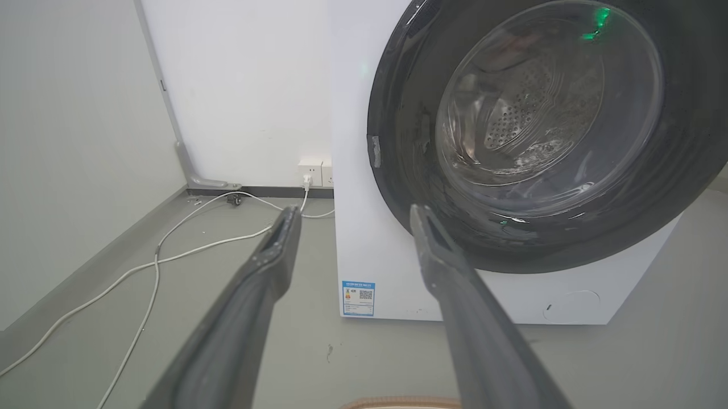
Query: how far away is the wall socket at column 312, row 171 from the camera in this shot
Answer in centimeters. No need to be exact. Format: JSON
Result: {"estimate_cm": 115}
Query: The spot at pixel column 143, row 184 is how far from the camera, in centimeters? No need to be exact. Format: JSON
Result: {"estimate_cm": 95}
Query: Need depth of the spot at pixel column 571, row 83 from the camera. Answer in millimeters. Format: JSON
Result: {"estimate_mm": 394}
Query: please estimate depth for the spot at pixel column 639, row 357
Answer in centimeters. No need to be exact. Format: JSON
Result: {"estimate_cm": 57}
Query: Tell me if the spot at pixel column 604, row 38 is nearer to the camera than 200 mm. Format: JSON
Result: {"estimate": false}
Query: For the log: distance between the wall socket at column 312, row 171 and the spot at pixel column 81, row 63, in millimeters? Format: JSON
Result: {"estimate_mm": 752}
